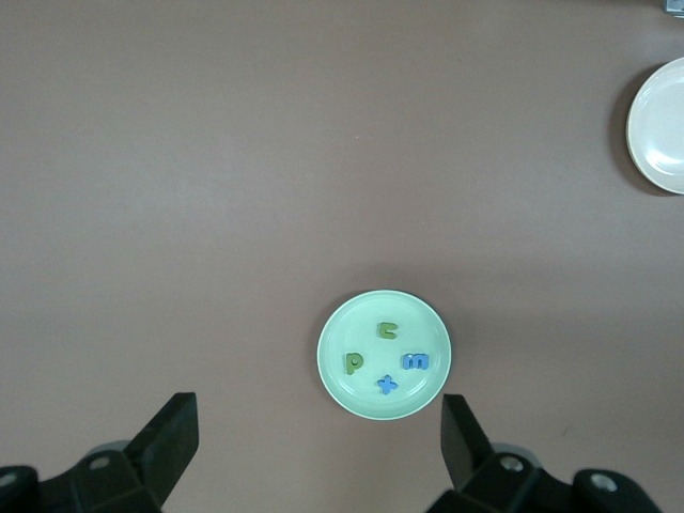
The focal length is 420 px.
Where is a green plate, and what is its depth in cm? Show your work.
Location: (383, 342)
Edge pixels: (317, 355), (450, 355)
Size in pixels = 450 − 317 = 133 px
Real size ≈ 19.9 cm
Depth = focal length × real size / size in pixels = 420 × 19.9 / 133 = 62.8 cm
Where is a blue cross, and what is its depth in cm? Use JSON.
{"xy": [386, 384], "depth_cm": 63.4}
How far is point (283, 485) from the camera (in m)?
0.658
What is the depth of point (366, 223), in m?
0.626
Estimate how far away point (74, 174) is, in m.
0.607
